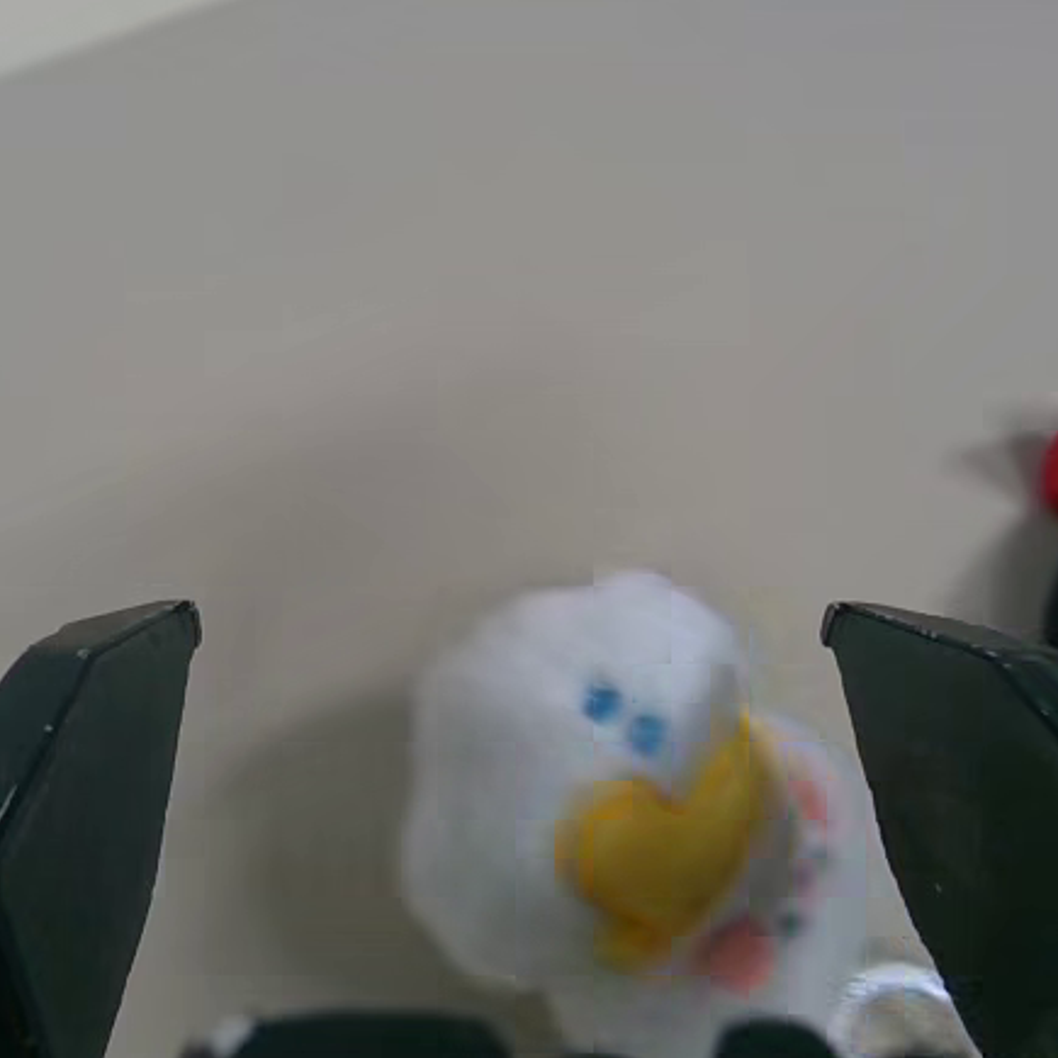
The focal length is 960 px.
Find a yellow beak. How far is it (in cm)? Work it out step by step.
Location: (650, 857)
Endpoints: (581, 895), (768, 807)
Apparent size = √((768 - 581)² + (895 - 807)²) = 207 px
Actual size ≈ 2.7 cm
Depth = focal length · actual size / apparent size = 960 · 2.7 / 207 = 12.5 cm
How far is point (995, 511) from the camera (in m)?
0.200
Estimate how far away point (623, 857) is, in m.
0.115
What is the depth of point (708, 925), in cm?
11.9
